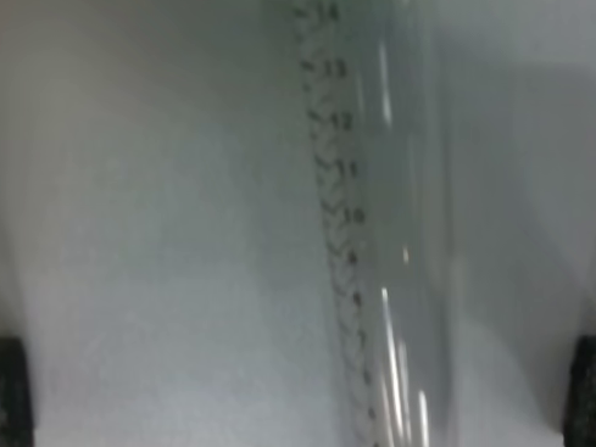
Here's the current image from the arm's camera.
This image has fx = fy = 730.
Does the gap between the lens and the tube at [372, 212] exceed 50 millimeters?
Yes.
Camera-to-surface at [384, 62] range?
About 101 millimeters.
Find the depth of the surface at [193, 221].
About 112 millimeters.
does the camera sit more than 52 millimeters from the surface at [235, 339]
Yes.
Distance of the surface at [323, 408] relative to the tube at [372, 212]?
About 37 millimeters.
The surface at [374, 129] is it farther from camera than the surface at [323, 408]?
No.
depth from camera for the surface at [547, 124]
About 108 millimeters.
